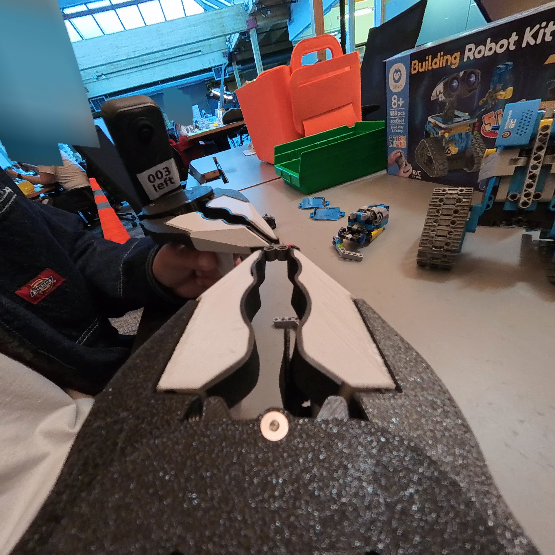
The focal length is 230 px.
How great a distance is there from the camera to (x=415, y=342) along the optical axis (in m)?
0.219

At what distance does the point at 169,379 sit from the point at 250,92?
0.997 meters

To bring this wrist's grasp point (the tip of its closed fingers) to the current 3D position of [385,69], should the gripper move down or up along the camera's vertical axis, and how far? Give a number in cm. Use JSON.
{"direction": "up", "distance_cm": 40.4}

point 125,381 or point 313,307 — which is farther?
point 313,307

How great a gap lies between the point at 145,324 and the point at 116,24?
7167 mm

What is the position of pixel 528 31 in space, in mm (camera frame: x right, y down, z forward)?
(305, -299, 283)

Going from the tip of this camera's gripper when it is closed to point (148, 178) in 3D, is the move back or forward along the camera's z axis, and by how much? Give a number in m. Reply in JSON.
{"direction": "forward", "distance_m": 0.073}

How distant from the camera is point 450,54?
36.2 centimetres

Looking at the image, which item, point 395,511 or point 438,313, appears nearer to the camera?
point 395,511

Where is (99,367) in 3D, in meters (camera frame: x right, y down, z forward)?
(-0.203, 0.103, 0.266)

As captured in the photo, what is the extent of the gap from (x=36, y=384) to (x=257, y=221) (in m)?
0.266

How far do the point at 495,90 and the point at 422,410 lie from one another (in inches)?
19.45

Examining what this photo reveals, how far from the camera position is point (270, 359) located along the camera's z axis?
23.9 cm

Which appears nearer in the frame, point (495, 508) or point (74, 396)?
point (495, 508)

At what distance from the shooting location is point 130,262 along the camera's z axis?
11.75 inches

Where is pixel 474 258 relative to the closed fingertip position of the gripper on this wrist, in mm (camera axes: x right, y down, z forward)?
(245, -8, 137)

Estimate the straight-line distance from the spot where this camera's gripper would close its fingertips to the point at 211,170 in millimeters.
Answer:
1252

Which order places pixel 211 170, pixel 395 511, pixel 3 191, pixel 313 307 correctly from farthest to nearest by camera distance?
pixel 211 170, pixel 3 191, pixel 313 307, pixel 395 511

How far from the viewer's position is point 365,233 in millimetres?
344

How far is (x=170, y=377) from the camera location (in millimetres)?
66

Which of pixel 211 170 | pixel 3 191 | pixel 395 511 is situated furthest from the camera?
pixel 211 170

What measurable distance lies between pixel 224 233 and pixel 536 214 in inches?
11.96

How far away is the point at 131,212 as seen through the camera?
3.540 m

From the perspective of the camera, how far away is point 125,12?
14.720 feet

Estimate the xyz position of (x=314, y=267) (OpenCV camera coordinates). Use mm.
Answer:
(18, -5, 116)

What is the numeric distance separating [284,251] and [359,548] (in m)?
0.119

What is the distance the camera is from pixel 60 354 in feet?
0.787
